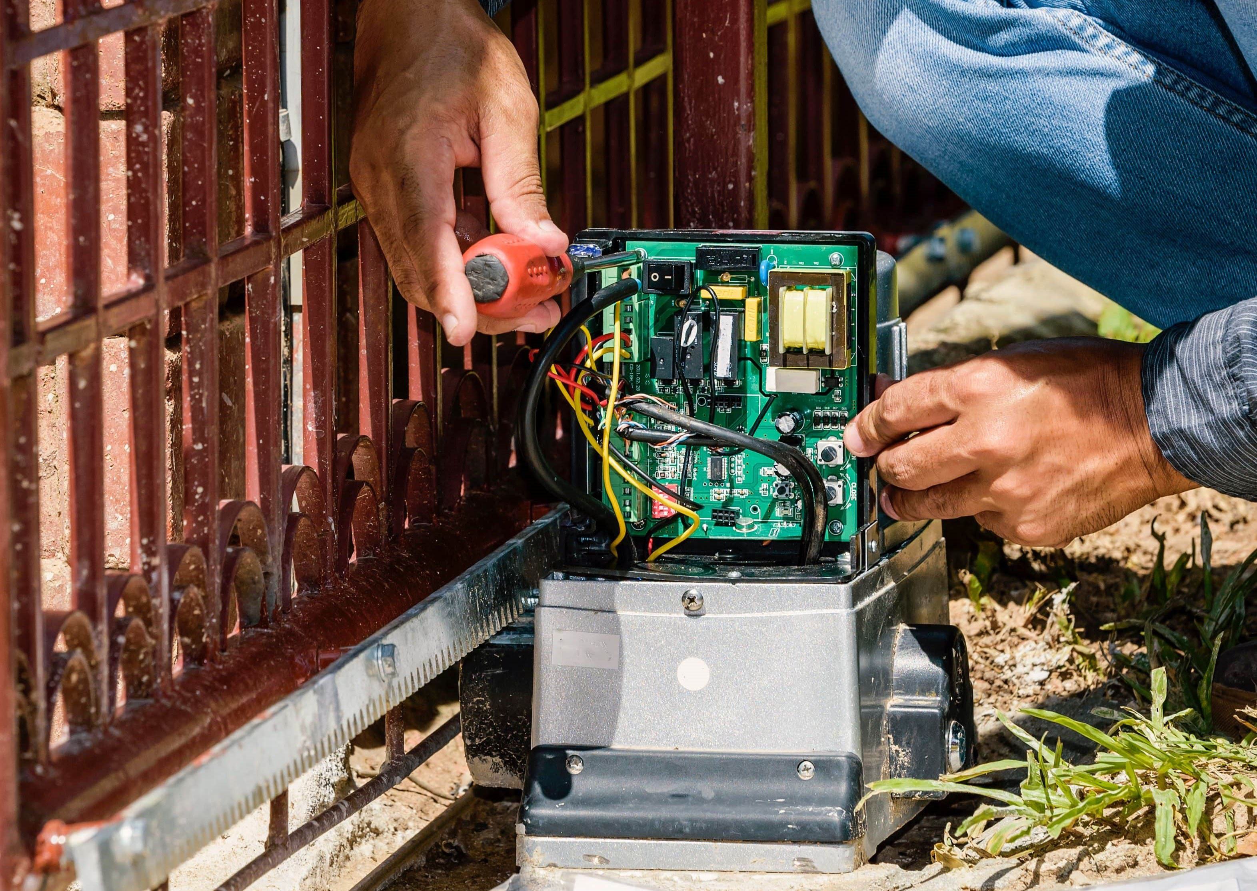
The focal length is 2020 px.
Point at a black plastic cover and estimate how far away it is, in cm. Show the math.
Location: (693, 796)
Edges: (524, 791), (859, 798)
Apparent span = √((859 − 524)² + (798 − 791)²) = 335 px
Physical span ≈ 16.1 cm
Depth = focal length × physical span ÷ apparent span = 2020 × 16.1 ÷ 335 = 97.1 cm
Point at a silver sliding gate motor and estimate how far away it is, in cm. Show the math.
Location: (727, 617)
Edges: (692, 869), (772, 235)
Apparent span = √((772 − 692)² + (869 − 235)²) = 639 px
Physical span ≈ 31.8 cm
Depth = focal length × physical span ÷ apparent span = 2020 × 31.8 ÷ 639 = 100.5 cm
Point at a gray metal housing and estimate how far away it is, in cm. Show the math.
Location: (726, 689)
Edges: (533, 746), (944, 621)
Apparent span = √((944 − 533)² + (746 − 621)²) = 430 px
Physical span ≈ 21.0 cm
Depth = focal length × physical span ÷ apparent span = 2020 × 21.0 ÷ 430 = 98.7 cm
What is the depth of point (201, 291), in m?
0.91
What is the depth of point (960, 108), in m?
1.09
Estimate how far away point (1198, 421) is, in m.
0.94
